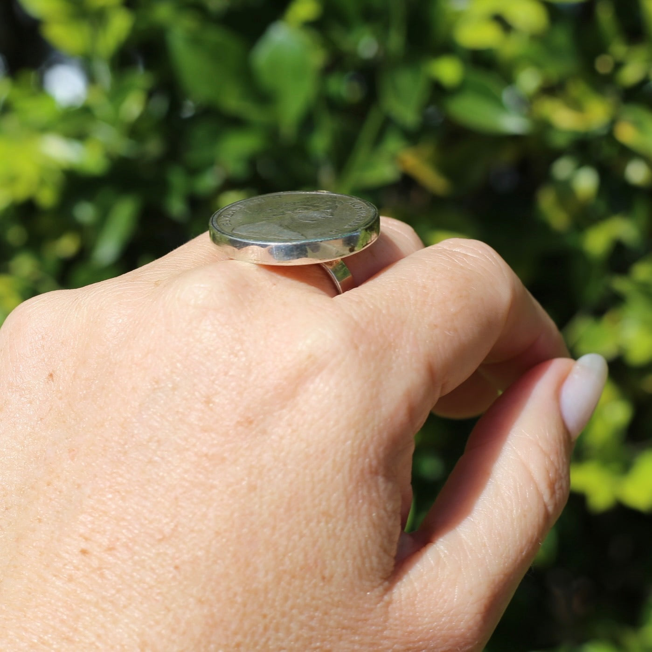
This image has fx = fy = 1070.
Q1. In the actual world, the spot at 392,145 is how far from the coin near 295,227? Answer in a sentence.
A1. The 3D distance between the spot at 392,145 and the coin near 295,227 comes to 2.5 inches.

Q2. Can you tell how far the coin near 295,227 is from the camera? Answer in a sentence.
A2. Seen from the camera, the coin near 295,227 lies at a depth of 7.2 inches.

Q3. Looking at this photo, is the spot at 243,381 or the spot at 392,145 farther from where the picture was taken? Answer in a sentence.
A3. Between the spot at 243,381 and the spot at 392,145, the greater distance from the camera belongs to the spot at 392,145.

Q4. Please report how much more distance separates the camera from the spot at 100,159 than from the spot at 279,289. Answer in a sentence.
A4. The distance from the camera to the spot at 100,159 exceeds that to the spot at 279,289 by 2.6 inches.

Q5. Distance between the spot at 243,381 and the spot at 279,289 please
Reply in plain English.
A5. Straight-line distance, the spot at 243,381 to the spot at 279,289: 0.7 inches.

